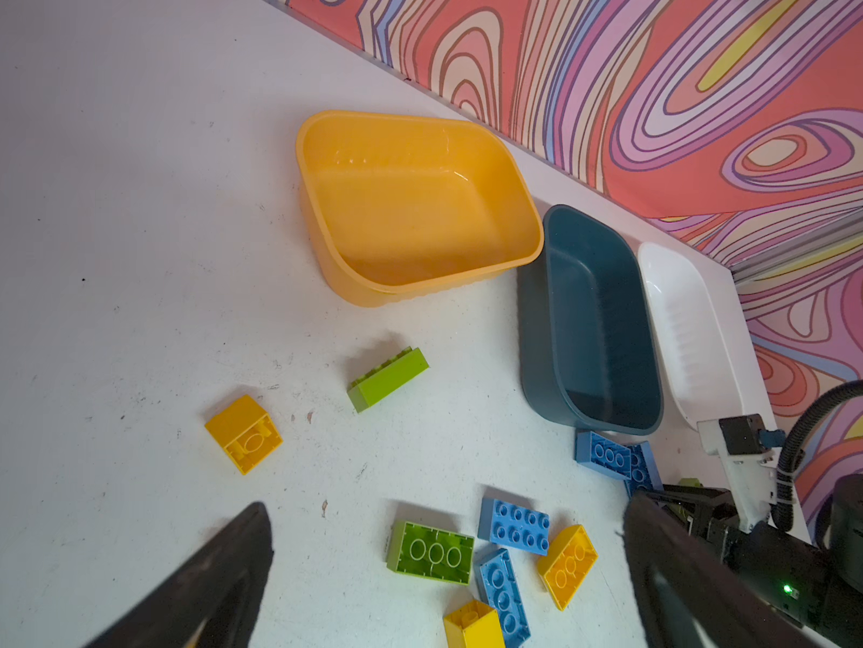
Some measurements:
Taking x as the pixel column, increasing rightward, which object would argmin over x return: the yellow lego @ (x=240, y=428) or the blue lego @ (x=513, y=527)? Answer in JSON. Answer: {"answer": "the yellow lego"}
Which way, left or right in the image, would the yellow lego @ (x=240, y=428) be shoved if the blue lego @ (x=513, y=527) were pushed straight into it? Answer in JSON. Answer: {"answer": "left"}
